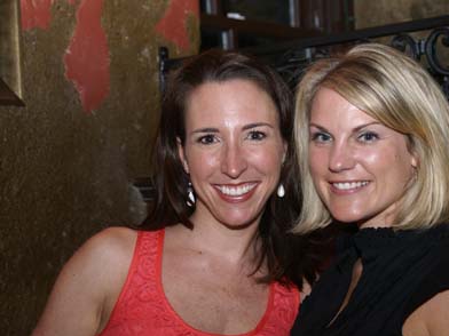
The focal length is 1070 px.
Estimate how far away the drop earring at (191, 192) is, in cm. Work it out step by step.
Opposite edges: (191, 182), (191, 206)
Actual size ≈ 3.3 cm
Apparent size = 206 - 182 = 24 px
Distance = focal length × actual size / apparent size = 1070 × 3.3 / 24 = 147.1 cm
